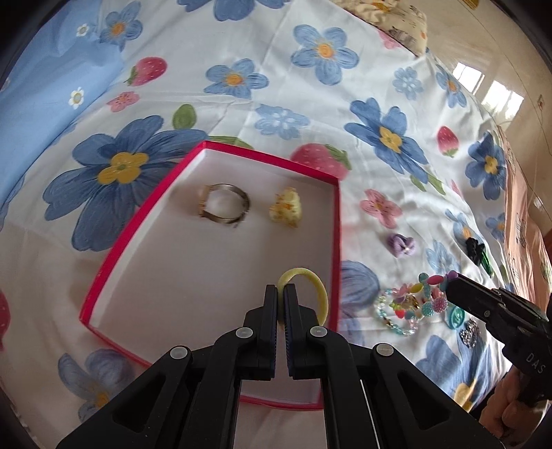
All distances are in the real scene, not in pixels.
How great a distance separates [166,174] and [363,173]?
1.086 ft

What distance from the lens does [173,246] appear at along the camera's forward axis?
0.666 feet

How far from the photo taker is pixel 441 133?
49.8 centimetres

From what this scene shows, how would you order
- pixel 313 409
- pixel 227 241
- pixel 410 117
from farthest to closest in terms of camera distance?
pixel 410 117 → pixel 227 241 → pixel 313 409

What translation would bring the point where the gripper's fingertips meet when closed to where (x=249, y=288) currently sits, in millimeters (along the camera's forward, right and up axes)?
(67, -28, -15)

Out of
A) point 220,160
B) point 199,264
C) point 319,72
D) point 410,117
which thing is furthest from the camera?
point 410,117

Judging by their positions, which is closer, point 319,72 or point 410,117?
point 319,72

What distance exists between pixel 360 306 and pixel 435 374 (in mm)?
136

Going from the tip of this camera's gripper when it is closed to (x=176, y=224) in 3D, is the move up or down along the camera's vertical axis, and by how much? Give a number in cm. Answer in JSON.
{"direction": "up", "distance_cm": 4.8}

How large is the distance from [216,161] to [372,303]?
0.929 ft

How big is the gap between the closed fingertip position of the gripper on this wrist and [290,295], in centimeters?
2.1

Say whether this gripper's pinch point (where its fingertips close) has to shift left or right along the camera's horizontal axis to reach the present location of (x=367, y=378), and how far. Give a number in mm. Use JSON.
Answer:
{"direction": "right", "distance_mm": 34}

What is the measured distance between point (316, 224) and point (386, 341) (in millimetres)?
163

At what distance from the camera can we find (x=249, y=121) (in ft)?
1.220

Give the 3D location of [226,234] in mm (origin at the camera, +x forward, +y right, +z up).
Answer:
(227, -58, 2)

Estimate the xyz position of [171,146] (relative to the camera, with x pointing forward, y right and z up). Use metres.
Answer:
(0.284, -0.170, 0.143)

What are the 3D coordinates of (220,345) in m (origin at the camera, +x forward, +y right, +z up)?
(0.072, -0.023, -0.042)

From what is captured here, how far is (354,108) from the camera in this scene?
46.6 cm

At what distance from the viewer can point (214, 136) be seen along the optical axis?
32.7cm

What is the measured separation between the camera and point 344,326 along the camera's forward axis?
0.618 feet

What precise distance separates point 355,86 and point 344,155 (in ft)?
0.804

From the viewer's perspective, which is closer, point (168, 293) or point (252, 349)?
point (252, 349)

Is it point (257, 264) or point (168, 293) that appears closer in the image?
point (168, 293)

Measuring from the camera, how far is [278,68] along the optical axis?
0.390m

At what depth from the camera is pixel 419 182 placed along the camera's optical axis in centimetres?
43.0

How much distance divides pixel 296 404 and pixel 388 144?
0.590 meters

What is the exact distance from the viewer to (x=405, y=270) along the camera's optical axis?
0.837ft
